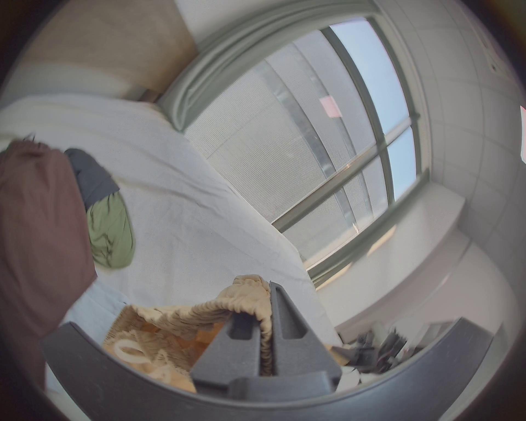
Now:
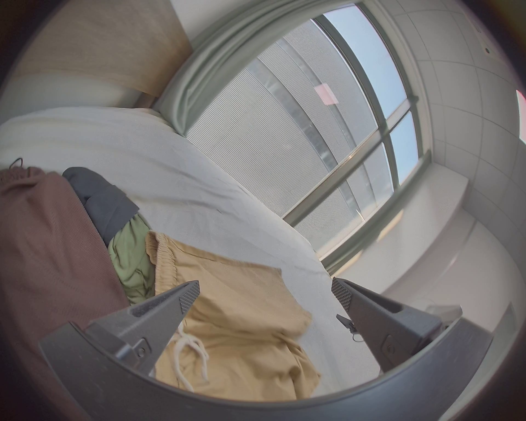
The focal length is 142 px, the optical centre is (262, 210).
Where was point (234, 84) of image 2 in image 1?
[235, 87]
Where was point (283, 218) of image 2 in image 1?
[273, 222]
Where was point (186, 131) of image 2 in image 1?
[184, 129]
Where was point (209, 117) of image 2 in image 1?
[208, 117]
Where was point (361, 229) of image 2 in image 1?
[353, 242]
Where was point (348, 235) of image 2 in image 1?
[339, 247]
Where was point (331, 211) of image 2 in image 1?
[323, 220]
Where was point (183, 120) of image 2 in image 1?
[183, 118]
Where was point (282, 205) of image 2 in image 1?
[274, 210]
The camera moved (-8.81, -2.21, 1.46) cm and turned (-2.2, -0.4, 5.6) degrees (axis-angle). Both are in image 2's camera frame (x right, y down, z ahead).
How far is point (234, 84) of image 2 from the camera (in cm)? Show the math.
In image 1: (235, 87)
Lens distortion: too large to triangulate
Estimated depth: about 82.3 cm
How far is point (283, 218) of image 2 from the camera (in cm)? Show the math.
In image 1: (273, 222)
Lens distortion: small
Corrected for the turn = (273, 222) rotated by (2.2, 0.4, -5.6) degrees = (275, 215)
Shift in x = 275 - 283 = -8 px, too small to triangulate
Estimated depth: about 160.7 cm
